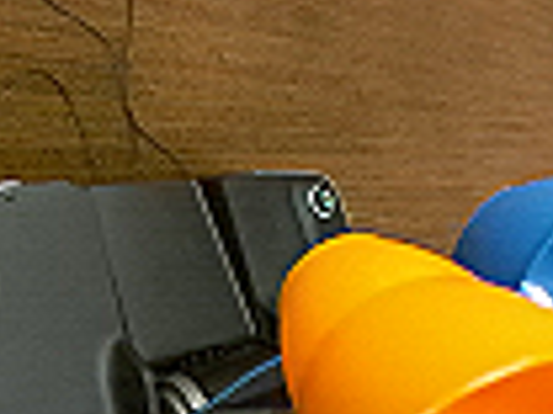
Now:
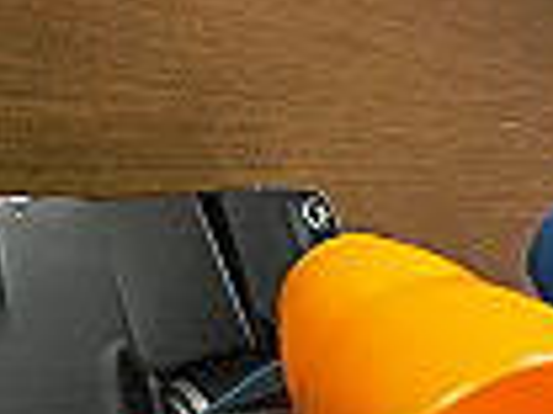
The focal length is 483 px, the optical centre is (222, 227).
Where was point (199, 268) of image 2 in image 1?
[198, 253]
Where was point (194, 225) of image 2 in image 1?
[193, 210]
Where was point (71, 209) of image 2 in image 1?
[64, 195]
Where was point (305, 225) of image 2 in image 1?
[311, 212]
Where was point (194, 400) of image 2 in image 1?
[189, 395]
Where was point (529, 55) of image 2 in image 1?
[540, 36]
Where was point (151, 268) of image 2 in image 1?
[148, 256]
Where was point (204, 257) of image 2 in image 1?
[204, 242]
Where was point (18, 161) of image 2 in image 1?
[10, 144]
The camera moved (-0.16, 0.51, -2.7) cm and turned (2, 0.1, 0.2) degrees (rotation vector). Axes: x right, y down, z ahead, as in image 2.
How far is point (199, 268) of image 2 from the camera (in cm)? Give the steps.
In image 1: (198, 253)
Lens distortion: small
Corrected for the turn = (198, 253) rotated by (-2, -0.1, -0.2) degrees = (197, 270)
Disparity in x = 197 - 199 = -2 px, too small to triangulate
Estimated depth ≈ 68.7 cm
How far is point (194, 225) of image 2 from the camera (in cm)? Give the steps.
In image 1: (193, 210)
Lens distortion: small
Corrected for the turn = (193, 210) rotated by (-2, -0.1, -0.2) degrees = (192, 227)
Disparity in x = 192 - 194 = -2 px, too small to triangulate
Estimated depth ≈ 72.3 cm
